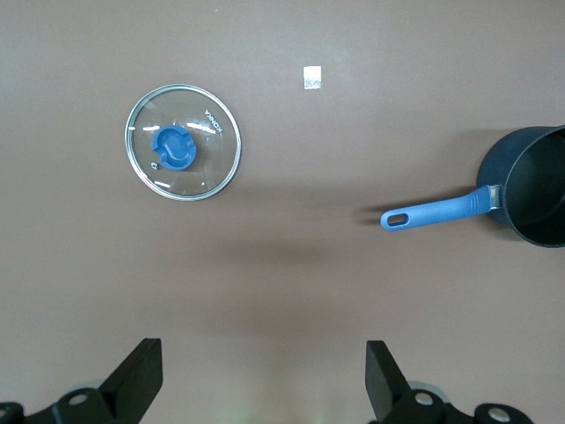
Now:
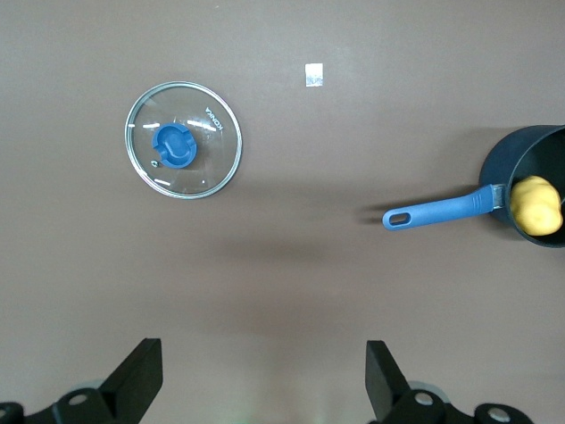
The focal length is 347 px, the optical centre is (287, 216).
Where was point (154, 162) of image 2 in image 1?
[154, 164]
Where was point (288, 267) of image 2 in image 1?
[287, 268]
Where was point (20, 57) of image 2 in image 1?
[22, 61]
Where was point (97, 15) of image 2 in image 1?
[98, 19]
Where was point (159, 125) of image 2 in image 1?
[159, 127]
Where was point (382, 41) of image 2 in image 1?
[379, 44]
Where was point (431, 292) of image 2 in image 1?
[430, 292]
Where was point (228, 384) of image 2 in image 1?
[227, 385]
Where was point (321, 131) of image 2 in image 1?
[320, 133]
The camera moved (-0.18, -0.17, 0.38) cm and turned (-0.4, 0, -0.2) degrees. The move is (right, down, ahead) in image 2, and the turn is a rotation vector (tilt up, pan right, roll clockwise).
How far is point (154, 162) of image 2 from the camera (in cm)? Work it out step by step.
In image 1: (154, 164)
Lens distortion: small
Without the rotation = (154, 164) rotated by (0.4, 0, 0.2) degrees = (154, 161)
Parallax in y = 161 − 162 = -1 px, too small to triangulate
Depth ≈ 52.0 cm
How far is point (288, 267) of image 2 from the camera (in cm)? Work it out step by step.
In image 1: (287, 268)
Lens distortion: small
Without the rotation = (287, 268) rotated by (0.4, 0, 0.2) degrees = (287, 266)
Parallax in x = 287 − 288 = -1 px, too small to triangulate
Depth ≈ 57.4 cm
